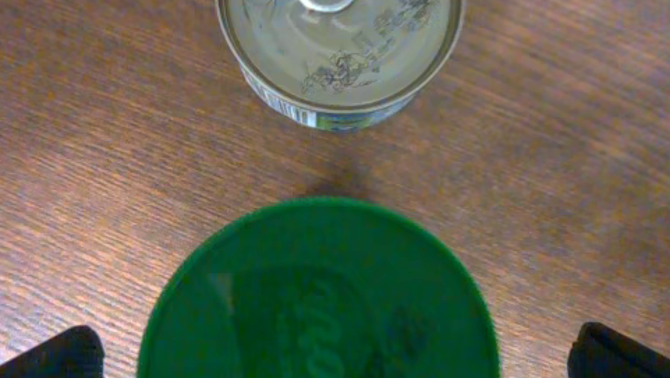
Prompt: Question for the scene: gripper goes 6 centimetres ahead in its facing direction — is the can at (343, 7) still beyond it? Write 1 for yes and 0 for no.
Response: 1

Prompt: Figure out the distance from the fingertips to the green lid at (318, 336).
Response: Approximately 1.4 centimetres

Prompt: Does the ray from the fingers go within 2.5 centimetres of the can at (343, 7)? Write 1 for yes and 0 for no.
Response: 0

